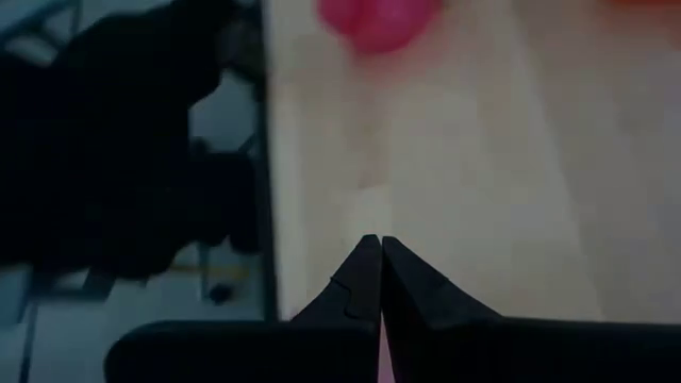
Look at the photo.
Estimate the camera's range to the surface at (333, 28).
32.9 centimetres
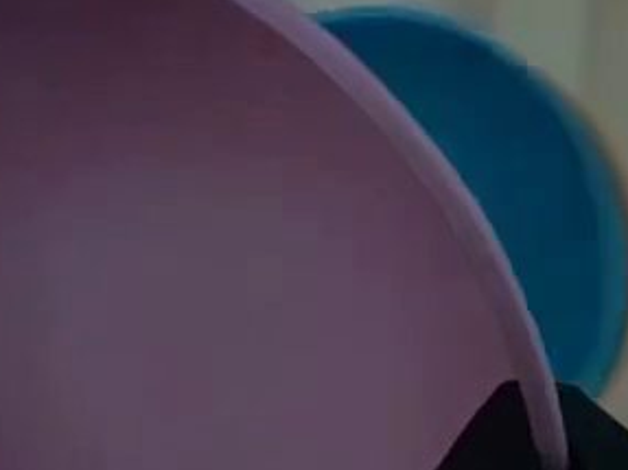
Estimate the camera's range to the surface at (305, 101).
11.2 centimetres
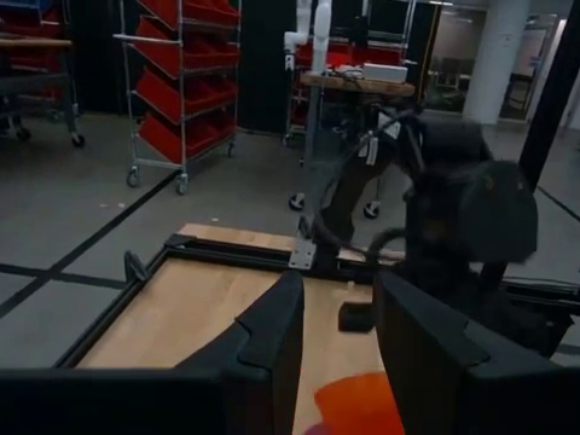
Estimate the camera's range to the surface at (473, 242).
28.0 centimetres
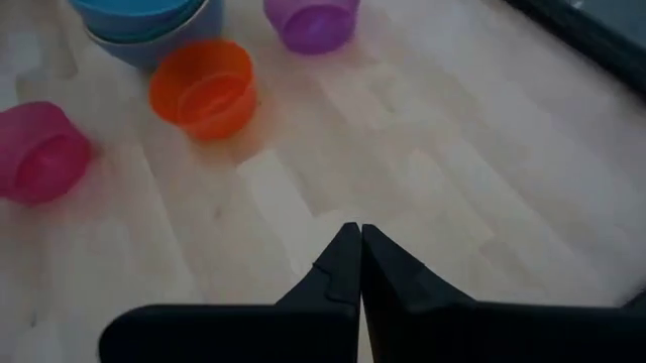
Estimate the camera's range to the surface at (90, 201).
36.7 centimetres
